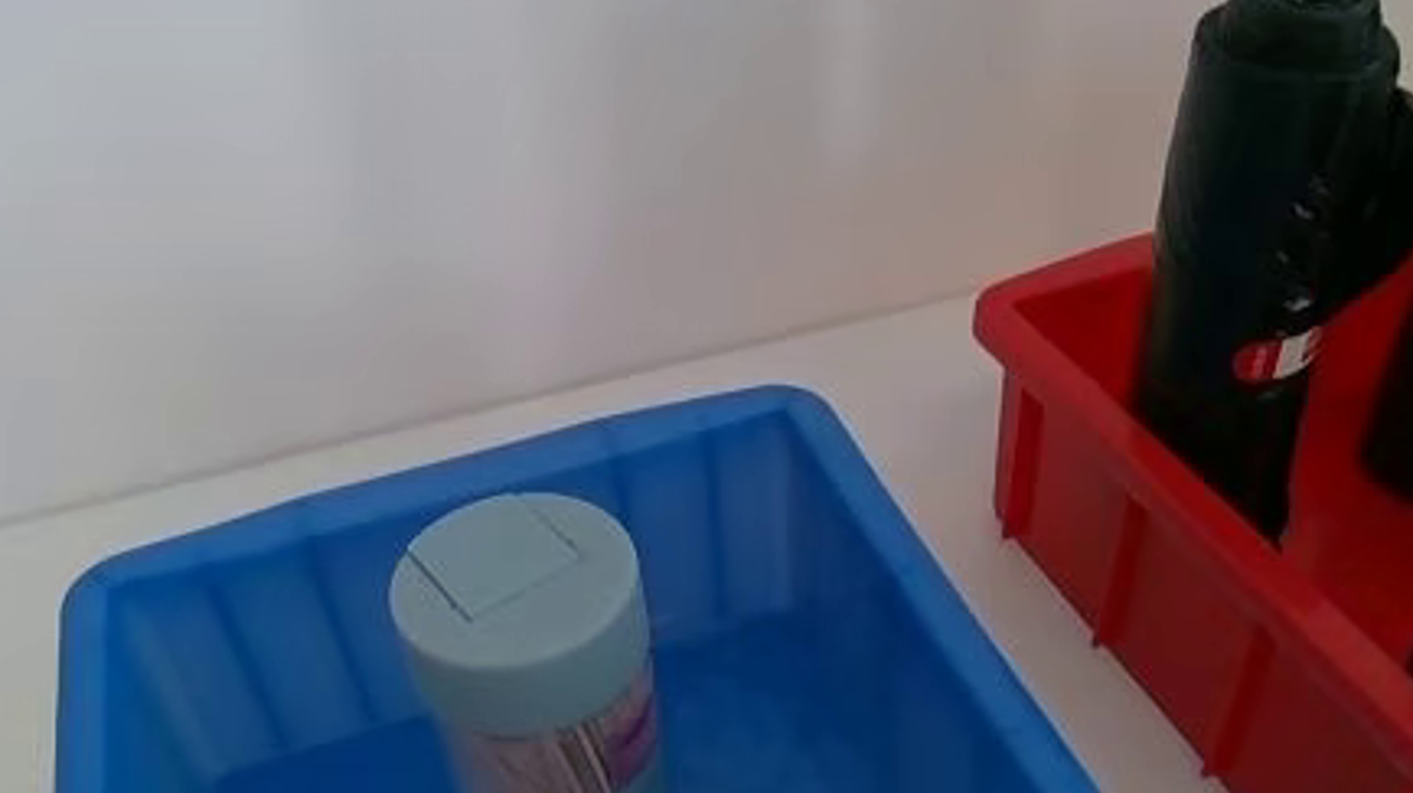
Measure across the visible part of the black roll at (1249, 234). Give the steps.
Actual size ≈ 4.7 cm
Opposite edges: (1160, 208), (1382, 274)
Size in pixels = √((1382 − 1160)² + (274 − 208)²) = 232 px
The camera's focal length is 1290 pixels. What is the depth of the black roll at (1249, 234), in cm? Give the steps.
Distance = focal length × actual size ÷ size in pixels = 1290 × 4.7 ÷ 232 = 26.1 cm
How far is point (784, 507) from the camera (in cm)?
32.4
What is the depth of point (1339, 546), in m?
0.36
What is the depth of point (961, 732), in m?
0.25
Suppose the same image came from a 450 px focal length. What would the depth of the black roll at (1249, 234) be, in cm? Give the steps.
Distance = focal length × actual size ÷ size in pixels = 450 × 4.7 ÷ 232 = 9.1 cm
